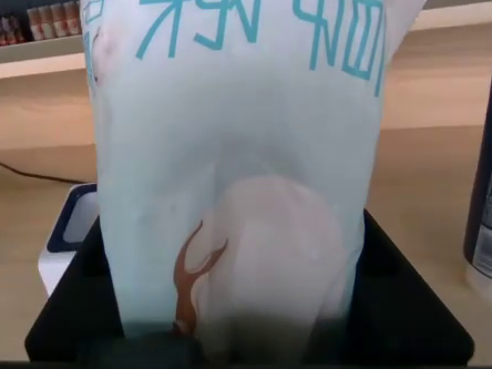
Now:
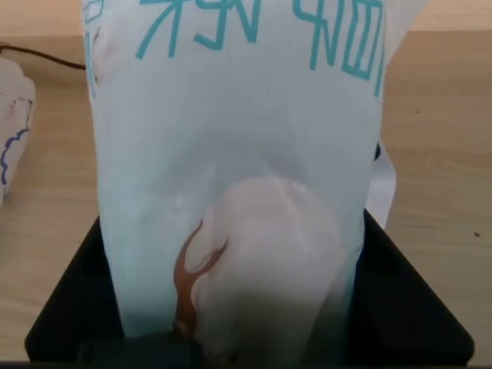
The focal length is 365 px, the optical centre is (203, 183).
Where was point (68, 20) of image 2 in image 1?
[35, 136]
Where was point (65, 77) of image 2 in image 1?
[24, 183]
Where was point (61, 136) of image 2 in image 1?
out of view
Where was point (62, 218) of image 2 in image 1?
out of view
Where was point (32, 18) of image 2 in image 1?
[11, 136]
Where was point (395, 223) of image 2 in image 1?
hidden
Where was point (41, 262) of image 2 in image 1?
out of view
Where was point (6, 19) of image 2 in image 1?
out of view
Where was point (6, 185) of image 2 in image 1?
out of view
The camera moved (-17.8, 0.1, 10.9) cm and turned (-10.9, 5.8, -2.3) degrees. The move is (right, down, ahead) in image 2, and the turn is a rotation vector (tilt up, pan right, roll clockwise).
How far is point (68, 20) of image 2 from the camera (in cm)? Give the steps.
Same point in image 1: (35, 136)
Lens distortion: small
Corrected for the turn = (35, 136) rotated by (10.9, -5.8, 2.3) degrees = (-18, 49)
Disparity in x = -18 − 68 = -86 px
Pixels from centre = -18 − 203 = -221 px
Depth = (focal length × move right − pixels from centre × move ahead) / disparity = (365 × (-17.8) − (-221) × 10.9) / (-86) = (-6497 − (-2408.9)) / (-86) = -4088.1 / (-86) = 47.5 cm
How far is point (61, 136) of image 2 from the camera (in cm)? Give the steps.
Same point in image 1: out of view, so can't triangulate
Depth ≈ 32.4 cm
